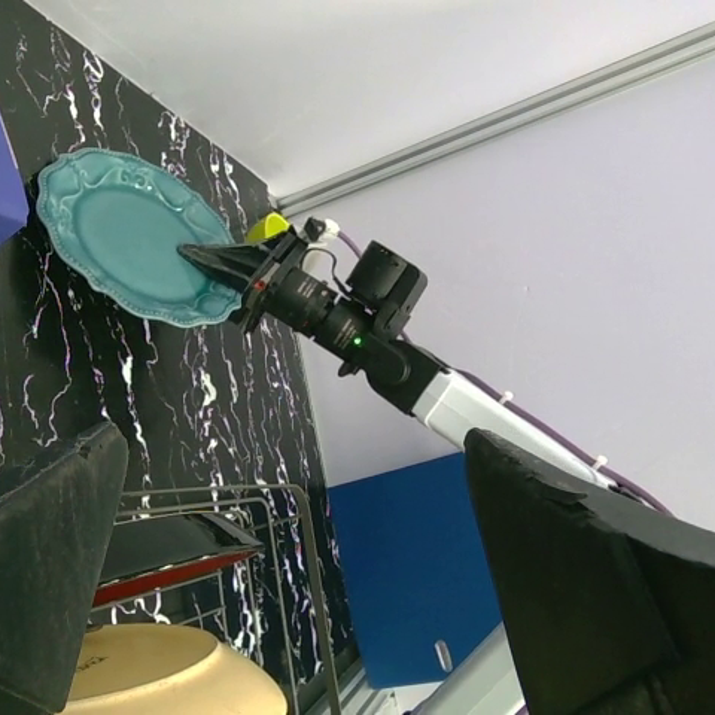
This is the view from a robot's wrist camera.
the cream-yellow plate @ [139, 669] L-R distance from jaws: 7.2 centimeters left.
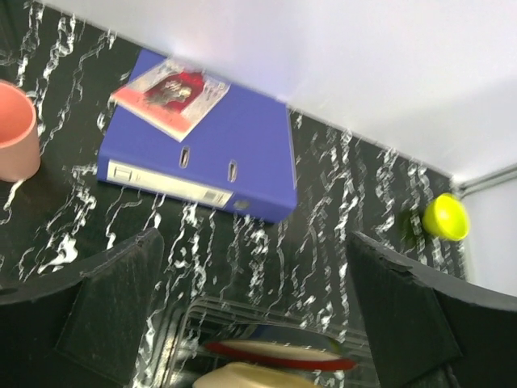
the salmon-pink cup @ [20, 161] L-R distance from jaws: 29.8 centimeters left.
